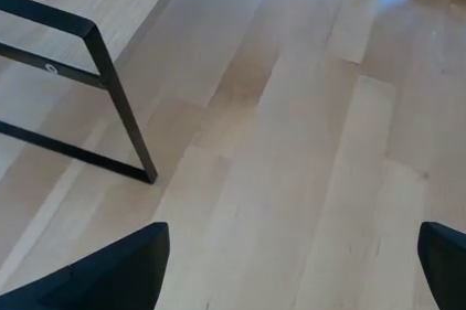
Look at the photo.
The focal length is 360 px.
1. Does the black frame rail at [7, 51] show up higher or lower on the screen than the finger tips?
higher
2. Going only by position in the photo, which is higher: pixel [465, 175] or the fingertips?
pixel [465, 175]
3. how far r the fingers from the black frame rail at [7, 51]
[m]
0.203 m
